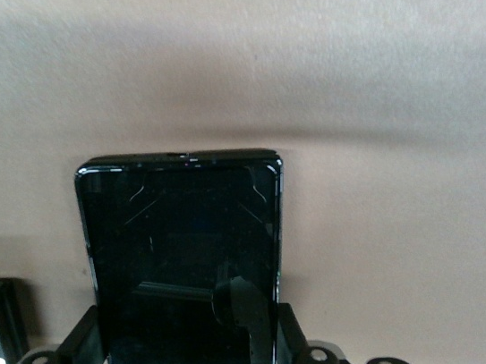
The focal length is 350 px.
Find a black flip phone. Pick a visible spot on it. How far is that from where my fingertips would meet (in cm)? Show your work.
Where the fingertips would meet: pixel (191, 316), depth ≈ 16.4 cm
Black flip phone: pixel (181, 226), depth ≈ 12.0 cm
Ahead = object depth − fingertip depth = 12.0 − 16.4 = -4.4 cm
Right of the fingertips ≈ -0.1 cm
Down from the fingertips ≈ -4.8 cm
Total distance = √(ahead² + right² + down²) = √((-4.4)² + (-0.1)² + (-4.8)²) = 6.5 cm
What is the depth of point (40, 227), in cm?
13.3
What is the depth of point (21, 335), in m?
0.146
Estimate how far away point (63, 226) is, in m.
0.133
